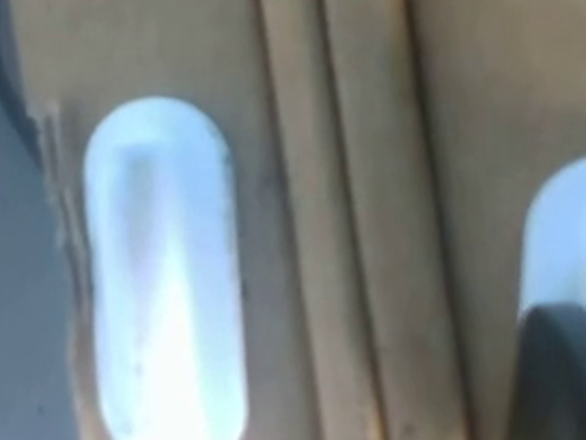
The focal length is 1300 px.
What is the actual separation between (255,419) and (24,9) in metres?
0.046

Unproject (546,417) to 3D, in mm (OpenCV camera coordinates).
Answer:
(19, 15, 104)

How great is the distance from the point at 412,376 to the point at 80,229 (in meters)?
0.034

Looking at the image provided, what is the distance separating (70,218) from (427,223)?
0.034 m

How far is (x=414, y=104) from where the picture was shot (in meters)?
0.119

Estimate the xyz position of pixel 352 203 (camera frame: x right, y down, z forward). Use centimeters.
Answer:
(0.5, -0.2, 12.2)

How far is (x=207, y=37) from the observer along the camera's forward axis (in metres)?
0.121

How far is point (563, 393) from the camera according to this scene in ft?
0.334

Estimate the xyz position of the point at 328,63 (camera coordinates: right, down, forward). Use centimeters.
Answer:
(0.3, -1.4, 12.0)

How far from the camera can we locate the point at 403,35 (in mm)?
118

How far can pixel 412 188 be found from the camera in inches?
4.73

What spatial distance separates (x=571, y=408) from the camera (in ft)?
0.325

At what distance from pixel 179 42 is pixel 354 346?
1.29 inches

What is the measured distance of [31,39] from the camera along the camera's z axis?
0.410ft

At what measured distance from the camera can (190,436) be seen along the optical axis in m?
0.126

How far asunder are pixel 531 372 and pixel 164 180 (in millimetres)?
36

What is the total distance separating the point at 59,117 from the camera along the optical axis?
0.126 meters
